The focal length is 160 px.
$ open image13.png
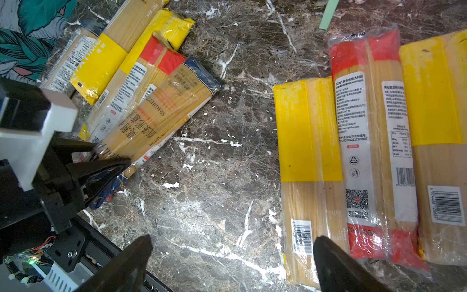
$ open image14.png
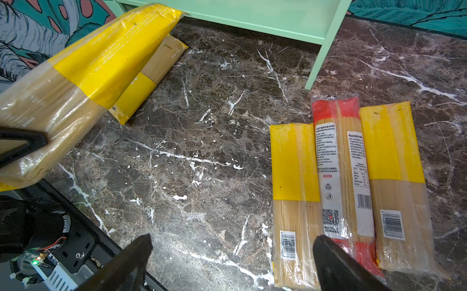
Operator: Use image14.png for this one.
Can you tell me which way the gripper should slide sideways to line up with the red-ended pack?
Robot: right
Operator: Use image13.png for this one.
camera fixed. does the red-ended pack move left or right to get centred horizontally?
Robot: left
